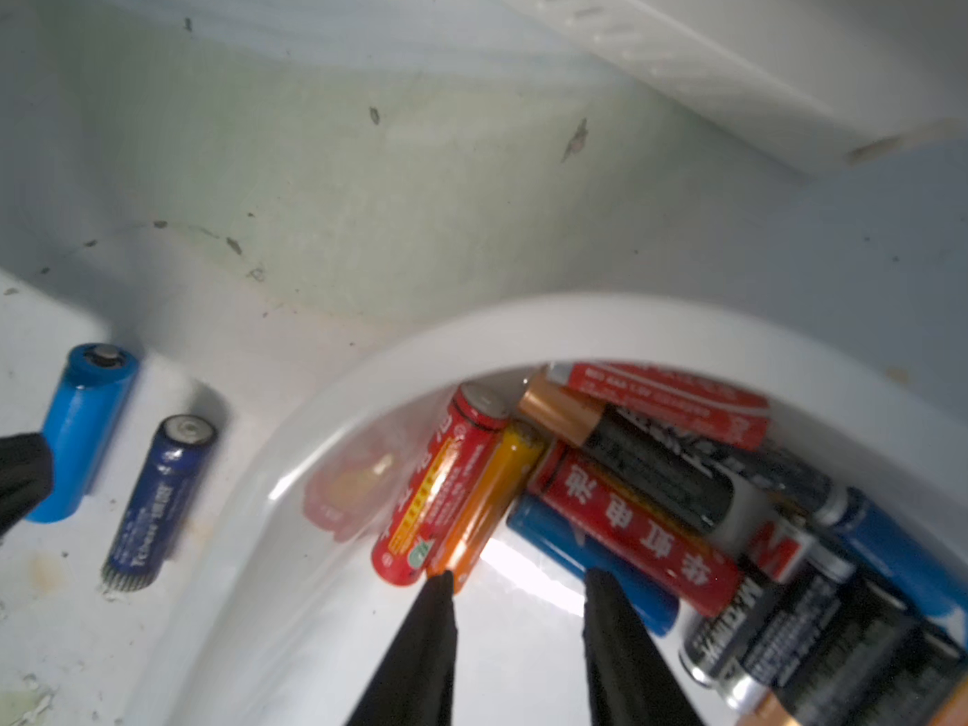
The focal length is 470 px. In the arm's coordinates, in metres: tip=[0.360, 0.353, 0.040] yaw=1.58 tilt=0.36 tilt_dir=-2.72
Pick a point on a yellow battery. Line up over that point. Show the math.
Yellow battery: at (522, 444)
Going straight down, the gripper lands at: (516, 542)
Offset right in the image ≈ 0.001 m
Offset up in the image ≈ 0.024 m
Image right, in the arm's axes = (cos(yaw), sin(yaw)) = (cos(1.58), sin(1.58)) = (-0.009, 1.000)
Image up, in the arm's axes = (-sin(yaw), cos(yaw)) = (-1.000, -0.009)
Move = offset right × image right + offset up × image up = 0.001 × (-0.009, 1.000) + 0.024 × (-1.000, -0.009) = (-0.024, 0.001) m
Target = tip + move = (0.360, 0.353) + (-0.024, 0.001) = (0.336, 0.354) m
Length of the move = √((-0.024)² + 0.001²) = 0.024 m
Lined up before moving (within 0.02 m)? 0.024 ≥ 0.02, so no
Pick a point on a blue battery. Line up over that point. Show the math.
Blue battery: at (102, 367)
Going straight down, the gripper lands at: (516, 542)
Offset right in the image ≈ -0.110 m
Offset up in the image ≈ 0.035 m
Image right, in the arm's axes = (cos(yaw), sin(yaw)) = (cos(1.58), sin(1.58)) = (-0.009, 1.000)
Image up, in the arm's axes = (-sin(yaw), cos(yaw)) = (-1.000, -0.009)
Move = offset right × image right + offset up × image up = -0.110 × (-0.009, 1.000) + 0.035 × (-1.000, -0.009) = (-0.034, -0.110) m
Target = tip + move = (0.360, 0.353) + (-0.034, -0.110) = (0.326, 0.243) m
Length of the move = √((-0.034)² + (-0.110)²) = 0.115 m
Lined up before moving (within 0.02 m)? 0.115 ≥ 0.02, so no
